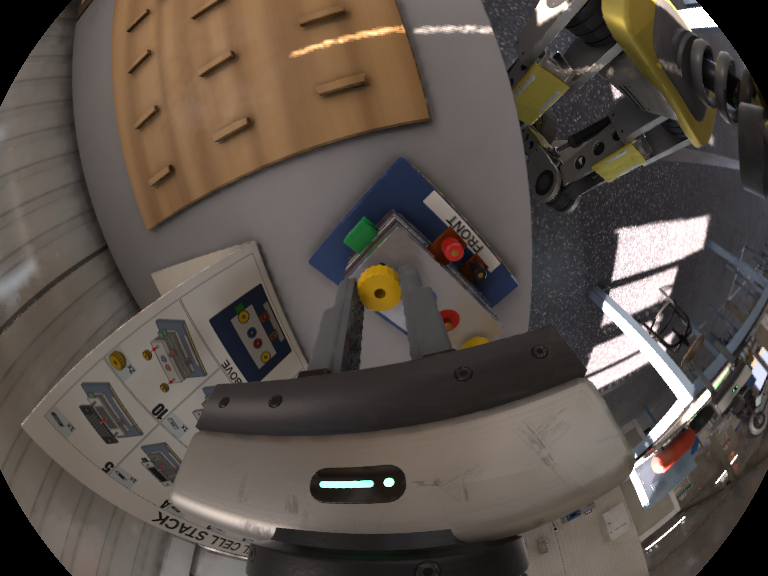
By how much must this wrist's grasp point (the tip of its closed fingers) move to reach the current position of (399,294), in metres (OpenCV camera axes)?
(0.011, 0.005, -0.011)

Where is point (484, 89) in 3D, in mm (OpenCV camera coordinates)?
(89, -176, 166)

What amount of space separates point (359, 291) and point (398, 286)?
22 mm

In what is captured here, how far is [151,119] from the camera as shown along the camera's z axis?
149mm

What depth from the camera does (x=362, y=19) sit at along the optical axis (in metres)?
0.13

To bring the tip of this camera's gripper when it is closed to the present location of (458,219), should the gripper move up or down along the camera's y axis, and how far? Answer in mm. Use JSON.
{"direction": "up", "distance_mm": 60}

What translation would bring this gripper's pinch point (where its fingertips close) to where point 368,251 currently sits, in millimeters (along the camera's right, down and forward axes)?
(-9, -24, 23)

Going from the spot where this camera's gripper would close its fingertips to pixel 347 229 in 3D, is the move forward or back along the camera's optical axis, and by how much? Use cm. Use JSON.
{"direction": "forward", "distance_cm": 6.7}

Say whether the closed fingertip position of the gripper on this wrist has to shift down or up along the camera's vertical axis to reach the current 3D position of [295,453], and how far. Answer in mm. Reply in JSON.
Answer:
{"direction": "down", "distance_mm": 38}

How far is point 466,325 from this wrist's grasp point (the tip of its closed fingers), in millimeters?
86

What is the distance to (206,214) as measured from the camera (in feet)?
0.72

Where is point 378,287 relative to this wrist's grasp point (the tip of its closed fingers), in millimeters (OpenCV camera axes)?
(-1, 1, -13)

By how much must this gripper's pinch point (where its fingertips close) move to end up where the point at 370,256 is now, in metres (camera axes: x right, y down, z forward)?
(-0.007, -0.020, 0.013)

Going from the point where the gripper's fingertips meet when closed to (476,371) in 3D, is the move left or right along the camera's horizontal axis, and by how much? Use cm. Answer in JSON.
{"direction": "right", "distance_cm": 2.4}

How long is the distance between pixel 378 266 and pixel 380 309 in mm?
25

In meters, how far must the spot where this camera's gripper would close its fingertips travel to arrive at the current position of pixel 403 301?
0.04

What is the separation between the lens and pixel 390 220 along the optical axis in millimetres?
183

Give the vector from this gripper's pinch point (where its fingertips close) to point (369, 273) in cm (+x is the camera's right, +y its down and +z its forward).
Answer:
(-0.6, -0.7, -1.4)

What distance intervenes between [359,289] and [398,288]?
2.1 cm

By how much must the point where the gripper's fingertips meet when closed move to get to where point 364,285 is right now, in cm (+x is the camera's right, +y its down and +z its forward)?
(-0.9, 0.0, -1.4)
